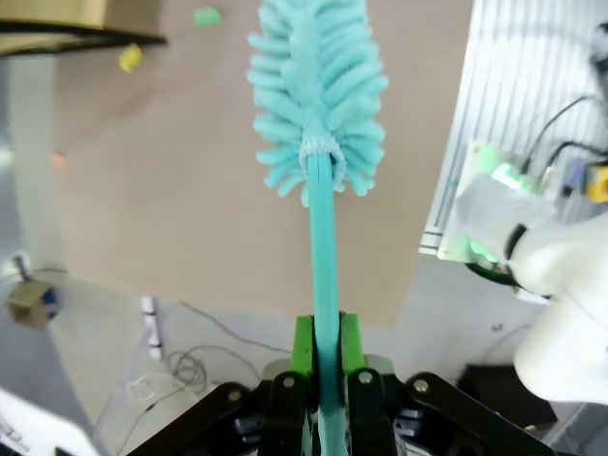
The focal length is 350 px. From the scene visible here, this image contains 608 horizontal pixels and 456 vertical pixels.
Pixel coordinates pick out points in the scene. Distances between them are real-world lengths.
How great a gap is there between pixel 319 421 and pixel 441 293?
62.33 inches

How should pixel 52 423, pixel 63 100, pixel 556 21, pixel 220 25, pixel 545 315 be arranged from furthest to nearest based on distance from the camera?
pixel 52 423, pixel 556 21, pixel 63 100, pixel 220 25, pixel 545 315

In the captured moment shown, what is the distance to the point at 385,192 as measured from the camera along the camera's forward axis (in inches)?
18.81

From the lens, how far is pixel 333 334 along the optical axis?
12.6cm

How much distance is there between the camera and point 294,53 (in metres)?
0.136

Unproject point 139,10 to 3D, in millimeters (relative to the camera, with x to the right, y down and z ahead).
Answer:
(-227, -300, 382)

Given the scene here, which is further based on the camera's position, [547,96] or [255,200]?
[547,96]

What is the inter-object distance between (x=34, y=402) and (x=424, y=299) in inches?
126.54

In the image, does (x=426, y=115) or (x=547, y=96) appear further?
(x=547, y=96)

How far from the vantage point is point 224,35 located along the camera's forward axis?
0.399m

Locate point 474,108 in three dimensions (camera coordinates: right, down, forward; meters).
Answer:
(0.301, -0.213, 0.549)

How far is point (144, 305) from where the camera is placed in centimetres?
161.7

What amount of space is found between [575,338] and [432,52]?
385mm

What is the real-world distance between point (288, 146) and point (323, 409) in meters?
0.108

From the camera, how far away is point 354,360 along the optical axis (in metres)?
0.114

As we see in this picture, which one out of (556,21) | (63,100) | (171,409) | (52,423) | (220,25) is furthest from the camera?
(171,409)

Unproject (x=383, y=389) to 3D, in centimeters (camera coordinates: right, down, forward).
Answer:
(2.4, 4.8, 9.6)

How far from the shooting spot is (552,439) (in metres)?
2.218

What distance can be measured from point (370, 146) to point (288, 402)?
0.107 m

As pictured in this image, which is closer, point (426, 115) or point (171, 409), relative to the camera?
point (426, 115)

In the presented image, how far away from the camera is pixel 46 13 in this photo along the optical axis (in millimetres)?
240

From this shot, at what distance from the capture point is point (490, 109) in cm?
54.7

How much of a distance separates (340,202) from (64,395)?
283.8 cm
